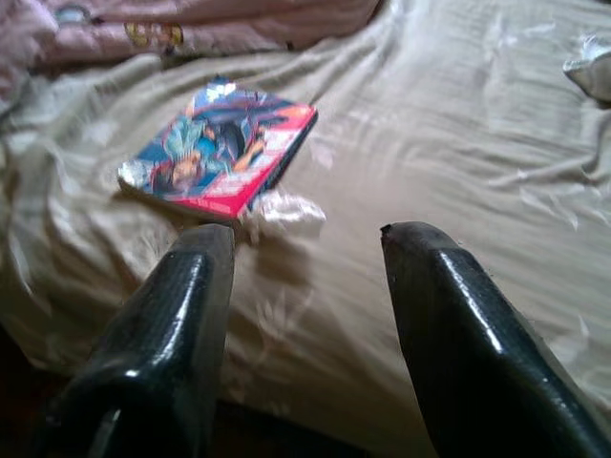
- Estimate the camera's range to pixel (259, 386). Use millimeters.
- 372 mm.
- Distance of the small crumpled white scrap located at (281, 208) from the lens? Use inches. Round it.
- 14 in.
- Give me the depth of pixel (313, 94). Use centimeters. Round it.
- 52 cm.
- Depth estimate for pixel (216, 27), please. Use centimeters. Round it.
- 56 cm.
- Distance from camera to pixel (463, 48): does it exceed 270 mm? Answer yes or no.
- Yes.
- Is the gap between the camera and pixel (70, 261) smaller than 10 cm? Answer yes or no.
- No.
